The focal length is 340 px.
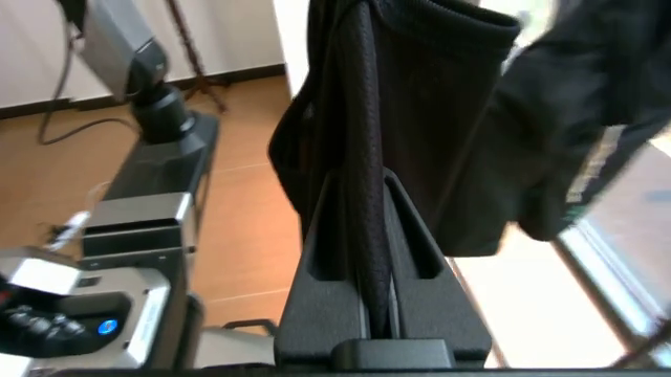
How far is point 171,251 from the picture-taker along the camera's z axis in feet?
1.474

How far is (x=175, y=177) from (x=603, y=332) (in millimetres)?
1334

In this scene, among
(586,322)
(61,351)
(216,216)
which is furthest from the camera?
(216,216)

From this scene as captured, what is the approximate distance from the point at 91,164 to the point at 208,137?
188.7cm

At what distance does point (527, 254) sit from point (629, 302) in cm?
32.2

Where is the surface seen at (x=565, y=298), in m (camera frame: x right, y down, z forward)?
(0.808, 0.374, 1.166)

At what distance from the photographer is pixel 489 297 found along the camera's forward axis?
47.55 inches

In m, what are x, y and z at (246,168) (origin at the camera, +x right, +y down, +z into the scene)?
(-0.472, -0.129, 1.823)

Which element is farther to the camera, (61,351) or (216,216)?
(216,216)

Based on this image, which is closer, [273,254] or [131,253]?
[131,253]

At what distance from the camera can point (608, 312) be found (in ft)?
3.647

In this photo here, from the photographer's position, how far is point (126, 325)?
37.3cm

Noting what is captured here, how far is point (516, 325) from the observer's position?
1130 mm

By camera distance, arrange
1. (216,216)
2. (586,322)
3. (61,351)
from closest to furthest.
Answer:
(61,351), (586,322), (216,216)

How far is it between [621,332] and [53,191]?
2673mm

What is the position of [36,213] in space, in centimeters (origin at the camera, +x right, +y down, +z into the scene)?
(-158.1, 11.0, 175.8)

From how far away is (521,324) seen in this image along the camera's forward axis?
113.0 cm

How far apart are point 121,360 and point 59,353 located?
0.076m

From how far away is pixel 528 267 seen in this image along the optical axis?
1.265 metres

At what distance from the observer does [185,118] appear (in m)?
0.579

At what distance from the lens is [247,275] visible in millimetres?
1354

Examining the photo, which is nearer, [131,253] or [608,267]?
[131,253]

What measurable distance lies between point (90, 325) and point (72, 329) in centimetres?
1.7
